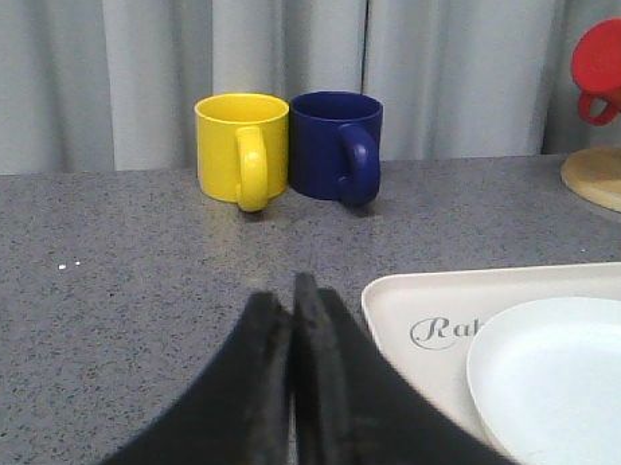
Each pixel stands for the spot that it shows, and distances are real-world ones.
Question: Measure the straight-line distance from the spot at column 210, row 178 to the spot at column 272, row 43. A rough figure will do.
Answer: About 6 inches.

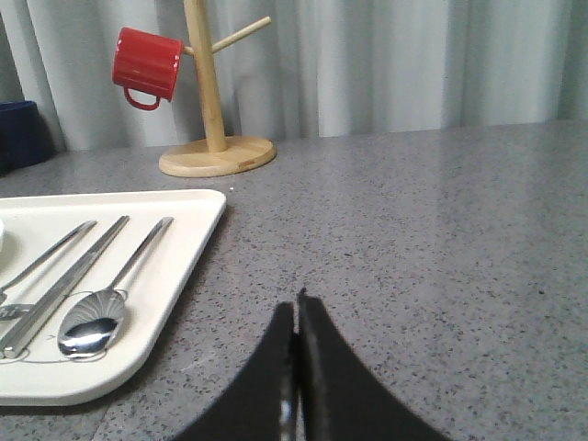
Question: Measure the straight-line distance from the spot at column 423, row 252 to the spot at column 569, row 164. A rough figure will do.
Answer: About 10 inches.

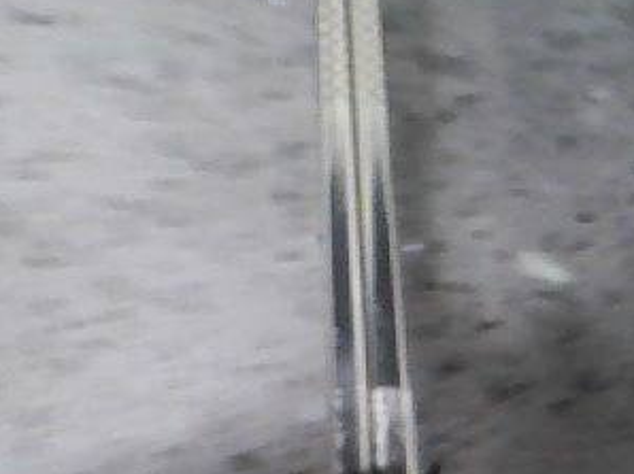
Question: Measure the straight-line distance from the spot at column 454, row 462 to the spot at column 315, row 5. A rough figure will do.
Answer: About 3 inches.

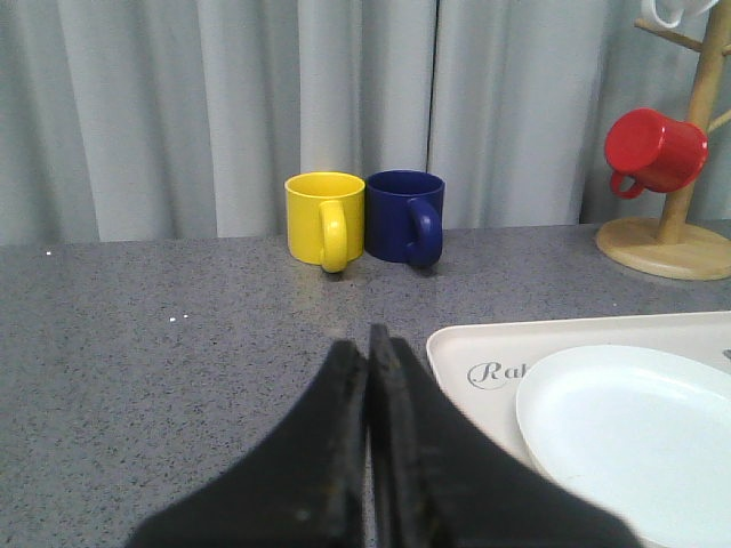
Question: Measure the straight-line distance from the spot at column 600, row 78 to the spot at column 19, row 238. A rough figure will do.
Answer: About 28 inches.

